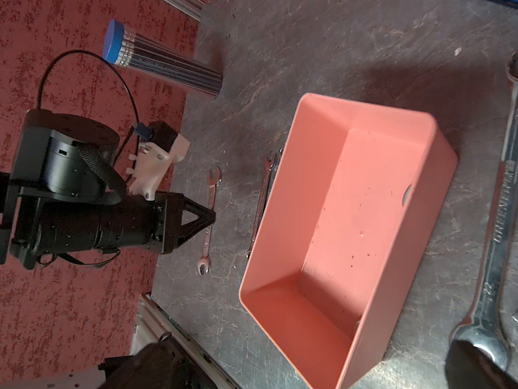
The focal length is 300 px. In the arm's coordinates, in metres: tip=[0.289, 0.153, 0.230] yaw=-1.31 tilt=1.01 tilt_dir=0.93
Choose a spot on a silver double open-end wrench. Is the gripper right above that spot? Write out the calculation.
Silver double open-end wrench: pixel (268, 157)
Going straight down, the gripper lands at: (490, 312)
Gap right in the image ≈ -0.287 m
Gap up in the image ≈ 0.199 m
Image right, in the arm's axes = (cos(yaw), sin(yaw)) = (cos(-1.31), sin(-1.31)) = (0.258, -0.966)
Image up, in the arm's axes = (-sin(yaw), cos(yaw)) = (0.966, 0.258)
Move = gap right * image right + gap up * image up = -0.287 * (0.258, -0.966) + 0.199 * (0.966, 0.258) = (0.118, 0.329) m
Goal = tip + move = (0.289, 0.153) + (0.118, 0.329) = (0.407, 0.482) m
Distance to move = sqrt(0.118^2 + 0.329^2) = 0.350 m
Lined up (within 0.02 m)? 0.350 >= 0.02, so no
